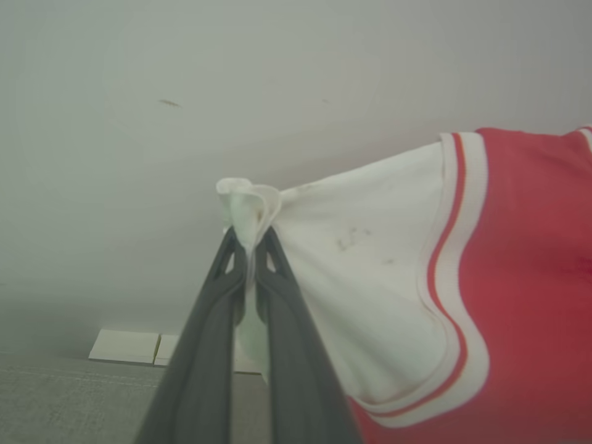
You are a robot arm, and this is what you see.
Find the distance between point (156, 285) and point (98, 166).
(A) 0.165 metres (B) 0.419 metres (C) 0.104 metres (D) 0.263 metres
A
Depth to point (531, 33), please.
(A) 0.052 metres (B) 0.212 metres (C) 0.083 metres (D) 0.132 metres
B
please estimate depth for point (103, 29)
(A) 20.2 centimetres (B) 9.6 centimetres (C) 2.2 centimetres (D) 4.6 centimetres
A
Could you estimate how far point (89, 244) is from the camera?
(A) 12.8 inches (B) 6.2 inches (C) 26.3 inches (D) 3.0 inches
A
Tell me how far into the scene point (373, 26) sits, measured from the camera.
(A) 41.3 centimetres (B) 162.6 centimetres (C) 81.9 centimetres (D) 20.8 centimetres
D
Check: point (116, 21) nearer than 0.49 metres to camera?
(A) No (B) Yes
B
